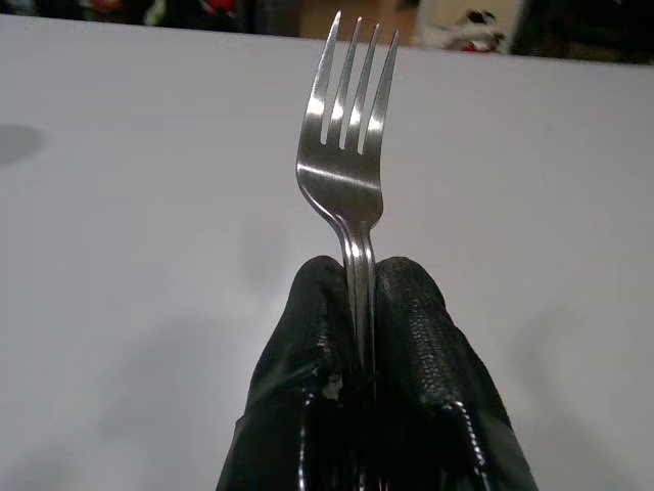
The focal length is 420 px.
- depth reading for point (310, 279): 8.2 cm
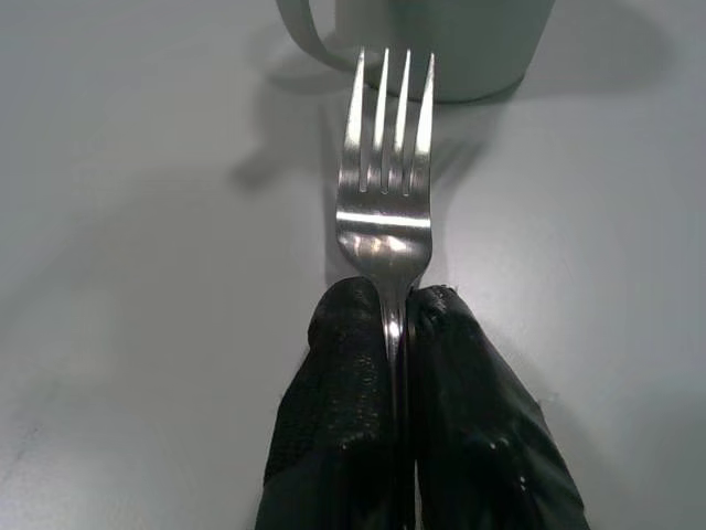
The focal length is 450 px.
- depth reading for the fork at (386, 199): 11.8 cm
